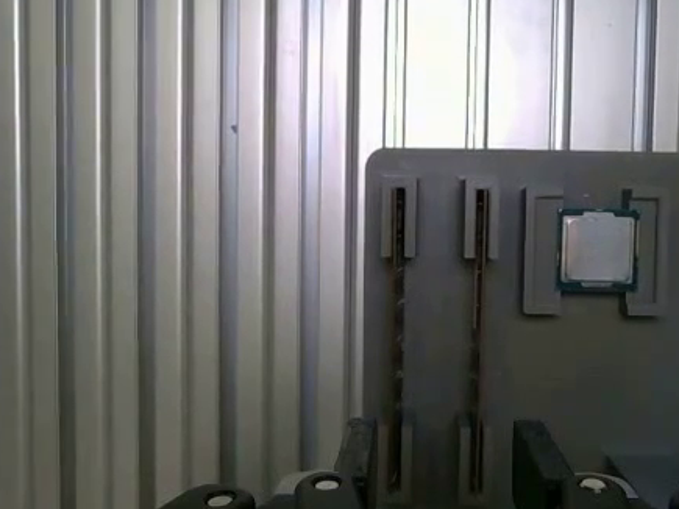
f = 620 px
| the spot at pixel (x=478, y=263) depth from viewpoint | 28cm |
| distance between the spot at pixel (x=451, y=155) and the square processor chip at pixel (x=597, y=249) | 8cm |
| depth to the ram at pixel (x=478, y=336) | 28cm |
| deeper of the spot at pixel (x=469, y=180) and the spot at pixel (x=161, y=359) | The spot at pixel (x=161, y=359) |
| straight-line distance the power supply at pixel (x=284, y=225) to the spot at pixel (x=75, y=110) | Can't see any power supply |
